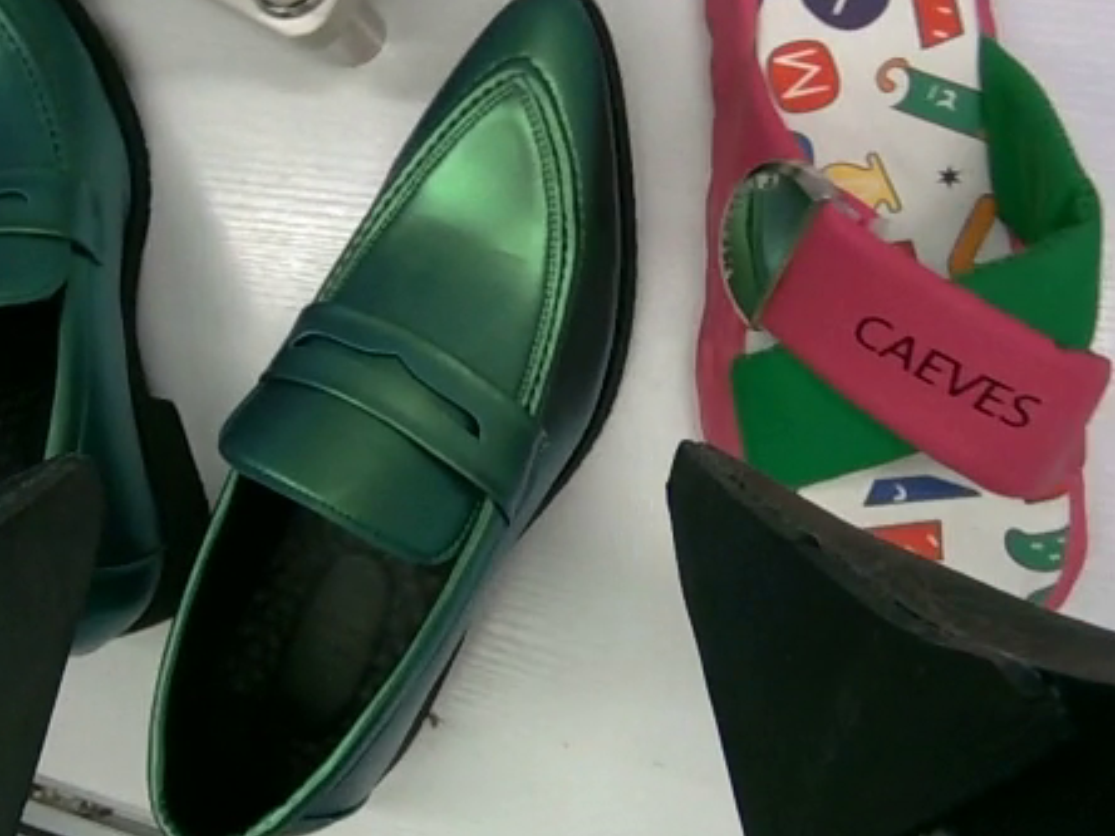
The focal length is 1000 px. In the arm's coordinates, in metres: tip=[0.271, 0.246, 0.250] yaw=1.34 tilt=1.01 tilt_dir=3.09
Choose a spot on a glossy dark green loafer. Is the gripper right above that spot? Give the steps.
Glossy dark green loafer: pixel (430, 400)
Where the gripper would land: (558, 464)
Error right in the picture ≈ -0.032 m
Error up in the picture ≈ 0.020 m
Picture right, in the arm's axes = (cos(yaw), sin(yaw)) = (cos(1.34), sin(1.34)) = (0.229, 0.973)
Picture up, in the arm's axes = (-sin(yaw), cos(yaw)) = (-0.973, 0.229)
Move = error right * picture right + error up * picture up = -0.032 * (0.229, 0.973) + 0.020 * (-0.973, 0.229) = (-0.027, -0.027) m
Target = tip + move = (0.271, 0.246) + (-0.027, -0.027) = (0.244, 0.219) m
Length of the move = sqrt((-0.027)^2 + (-0.027)^2) = 0.038 m
Lined up (within 0.02 m)? 0.038 >= 0.02, so no
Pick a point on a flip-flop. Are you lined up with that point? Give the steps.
Flip-flop: pixel (910, 274)
Where the gripper would land: (558, 464)
Error right in the picture ≈ 0.099 m
Error up in the picture ≈ 0.048 m
Picture right, in the arm's axes = (cos(yaw), sin(yaw)) = (cos(1.34), sin(1.34)) = (0.229, 0.973)
Picture up, in the arm's axes = (-sin(yaw), cos(yaw)) = (-0.973, 0.229)
Move = error right * picture right + error up * picture up = 0.099 * (0.229, 0.973) + 0.048 * (-0.973, 0.229) = (-0.024, 0.107) m
Target = tip + move = (0.271, 0.246) + (-0.024, 0.107) = (0.247, 0.353) m
Length of the move = sqrt((-0.024)^2 + 0.107^2) = 0.110 m
Lined up (within 0.02 m)? 0.110 >= 0.02, so no
